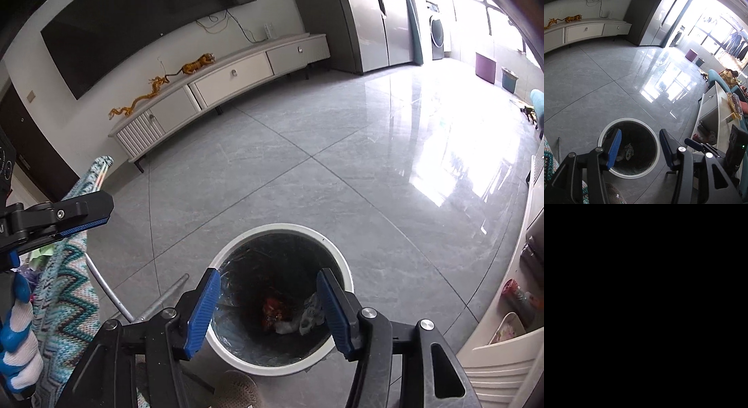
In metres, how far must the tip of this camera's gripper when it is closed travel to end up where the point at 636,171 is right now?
0.308

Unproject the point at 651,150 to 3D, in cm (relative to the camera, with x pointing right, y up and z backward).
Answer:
(2.8, -21.7, -39.3)

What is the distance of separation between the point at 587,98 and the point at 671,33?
7.786 ft

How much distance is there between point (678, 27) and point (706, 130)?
101.21 inches

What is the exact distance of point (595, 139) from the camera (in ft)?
1.663

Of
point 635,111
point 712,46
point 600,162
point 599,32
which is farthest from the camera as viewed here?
point 712,46

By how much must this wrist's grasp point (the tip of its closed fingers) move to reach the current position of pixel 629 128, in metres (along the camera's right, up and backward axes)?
(-0.069, -0.084, -0.302)

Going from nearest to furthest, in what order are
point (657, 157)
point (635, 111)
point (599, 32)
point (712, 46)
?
point (657, 157)
point (635, 111)
point (599, 32)
point (712, 46)

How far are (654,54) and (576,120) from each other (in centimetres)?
165.2

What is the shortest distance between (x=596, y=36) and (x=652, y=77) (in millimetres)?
1074

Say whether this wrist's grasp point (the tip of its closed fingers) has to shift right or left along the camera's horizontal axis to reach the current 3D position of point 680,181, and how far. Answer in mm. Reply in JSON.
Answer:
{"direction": "right", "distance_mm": 32}

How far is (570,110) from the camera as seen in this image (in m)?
0.530

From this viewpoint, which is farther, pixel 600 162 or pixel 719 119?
pixel 719 119

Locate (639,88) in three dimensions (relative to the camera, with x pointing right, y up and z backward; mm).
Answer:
(-59, 135, -939)

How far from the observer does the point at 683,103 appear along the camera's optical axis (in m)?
1.112

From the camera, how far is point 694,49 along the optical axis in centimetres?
288.0

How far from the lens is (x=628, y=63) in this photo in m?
1.133

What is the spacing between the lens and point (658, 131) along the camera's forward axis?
2.420ft

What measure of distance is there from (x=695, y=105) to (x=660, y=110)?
65.9cm

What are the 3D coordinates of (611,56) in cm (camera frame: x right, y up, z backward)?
(-43.4, 60.2, -109.7)

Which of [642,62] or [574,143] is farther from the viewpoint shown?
[642,62]

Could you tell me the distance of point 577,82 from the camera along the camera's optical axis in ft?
2.215

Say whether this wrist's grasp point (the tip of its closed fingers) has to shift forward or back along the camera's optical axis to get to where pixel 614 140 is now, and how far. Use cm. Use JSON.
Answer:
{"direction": "back", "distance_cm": 3.6}

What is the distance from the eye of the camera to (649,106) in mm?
855

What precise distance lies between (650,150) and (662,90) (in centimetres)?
77.3

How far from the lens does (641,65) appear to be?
120.8 centimetres
